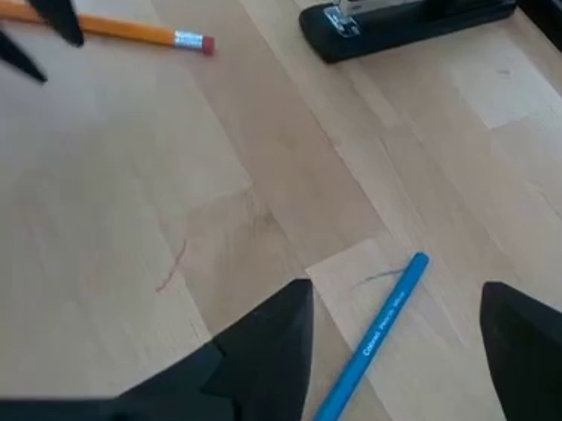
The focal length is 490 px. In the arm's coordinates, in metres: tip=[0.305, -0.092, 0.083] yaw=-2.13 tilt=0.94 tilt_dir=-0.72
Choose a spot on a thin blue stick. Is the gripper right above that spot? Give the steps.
Thin blue stick: pixel (328, 412)
Going straight down, the gripper lands at: (326, 401)
Error right in the image: about 0.001 m
Error up in the image: about -0.004 m
Image right, in the arm's axes = (cos(yaw), sin(yaw)) = (cos(-2.13), sin(-2.13)) = (-0.531, -0.848)
Image up, in the arm's axes = (-sin(yaw), cos(yaw)) = (0.848, -0.531)
Move = error right * image right + error up * image up = 0.001 * (-0.531, -0.848) + (-0.004) * (0.848, -0.531) = (-0.004, 0.001) m
Target = tip + move = (0.305, -0.092) + (-0.004, 0.001) = (0.301, -0.091) m
Distance to move = sqrt((-0.004)^2 + 0.001^2) = 0.004 m
Lined up (within 0.02 m)? 0.004 < 0.02, so yes
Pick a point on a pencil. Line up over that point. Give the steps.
Pencil: pixel (9, 9)
Going straight down, the gripper lands at: (326, 401)
Error right in the image: about -0.166 m
Error up in the image: about 0.176 m
Image right, in the arm's axes = (cos(yaw), sin(yaw)) = (cos(-2.13), sin(-2.13)) = (-0.531, -0.848)
Image up, in the arm's axes = (-sin(yaw), cos(yaw)) = (0.848, -0.531)
Move = error right * image right + error up * image up = -0.166 * (-0.531, -0.848) + 0.176 * (0.848, -0.531) = (0.237, 0.047) m
Target = tip + move = (0.305, -0.092) + (0.237, 0.047) = (0.542, -0.045) m
Distance to move = sqrt(0.237^2 + 0.047^2) = 0.242 m
Lined up before the move (within 0.02 m)? 0.242 >= 0.02, so no
